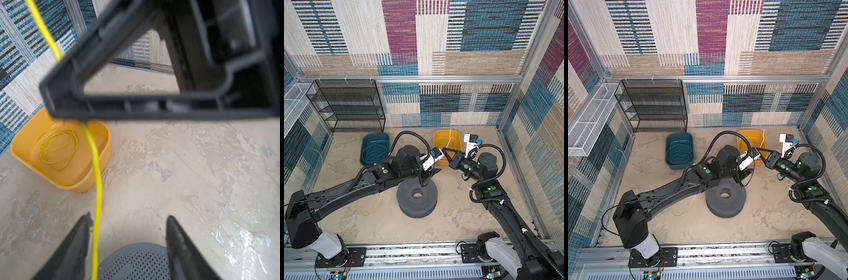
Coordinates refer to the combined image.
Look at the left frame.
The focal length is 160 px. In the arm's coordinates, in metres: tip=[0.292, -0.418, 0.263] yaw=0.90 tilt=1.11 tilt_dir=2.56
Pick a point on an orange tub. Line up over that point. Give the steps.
Orange tub: at (105, 155)
Spot straight below the gripper: (148, 245)
Gap right in the picture ≈ -0.082 m
Gap up in the picture ≈ 0.162 m
Picture right, in the arm's axes = (cos(yaw), sin(yaw)) = (cos(0.90), sin(0.90)) = (0.622, 0.783)
Picture up, in the arm's axes = (-sin(yaw), cos(yaw)) = (-0.783, 0.622)
Move = gap right × picture right + gap up × picture up = -0.082 × (0.622, 0.783) + 0.162 × (-0.783, 0.622) = (-0.178, 0.037) m
Goal = tip + move = (0.292, -0.418) + (-0.178, 0.037) = (0.114, -0.381) m
Length of the move = √((-0.178)² + 0.037²) = 0.182 m
Already lined up (within 0.02 m)? 0.182 ≥ 0.02, so no
